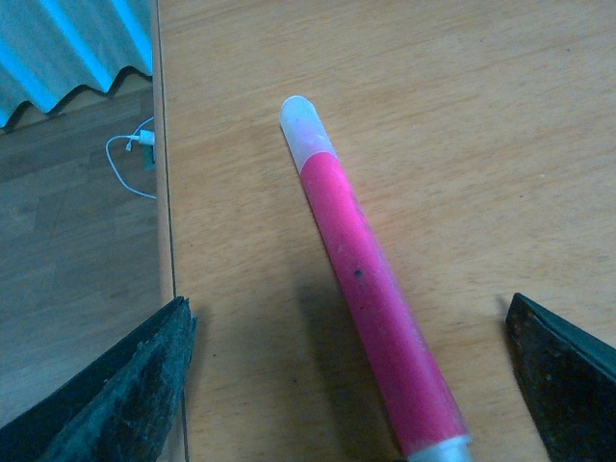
Of the slim bright pink marker located at (x=371, y=290) and pixel (x=500, y=18), nearest the camera position is the slim bright pink marker located at (x=371, y=290).
Of the pair pixel (x=133, y=45) and pixel (x=102, y=224), the one farther out is pixel (x=133, y=45).
Comparing pixel (x=49, y=168) with pixel (x=349, y=360), the nearer to the camera is pixel (x=349, y=360).
Relative to the camera, pixel (x=255, y=125) sits at a depth of 172 mm.
The range from the camera to pixel (x=50, y=318) is 761 mm.
